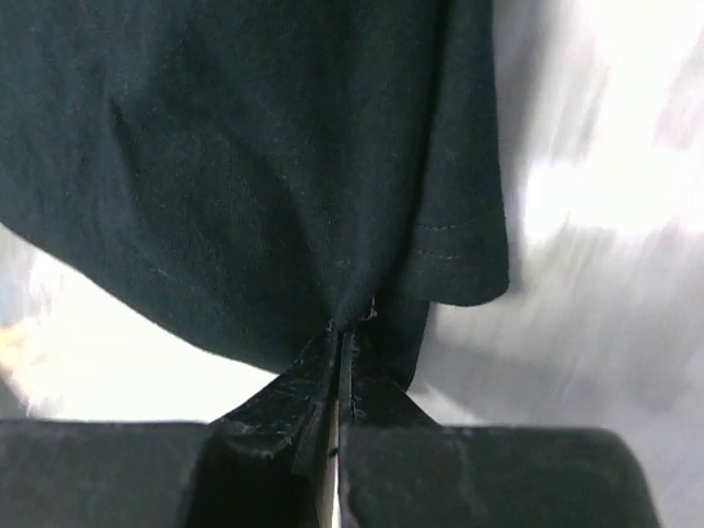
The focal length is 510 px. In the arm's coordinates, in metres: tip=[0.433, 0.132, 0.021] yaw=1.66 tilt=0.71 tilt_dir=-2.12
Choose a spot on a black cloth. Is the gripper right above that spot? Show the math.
Black cloth: pixel (254, 145)
Where the gripper would land: (356, 323)
Error right in the image ~ -0.029 m
Error up in the image ~ 0.052 m
Image right, in the arm's axes = (cos(yaw), sin(yaw)) = (cos(1.66), sin(1.66)) = (-0.089, 0.996)
Image up, in the arm's axes = (-sin(yaw), cos(yaw)) = (-0.996, -0.089)
Move = error right * image right + error up * image up = -0.029 * (-0.089, 0.996) + 0.052 * (-0.996, -0.089) = (-0.049, -0.034) m
Goal = tip + move = (0.433, 0.132) + (-0.049, -0.034) = (0.384, 0.098) m
Length of the move = sqrt((-0.049)**2 + (-0.034)**2) = 0.060 m
Lined up (within 0.02 m)? 0.060 >= 0.02, so no
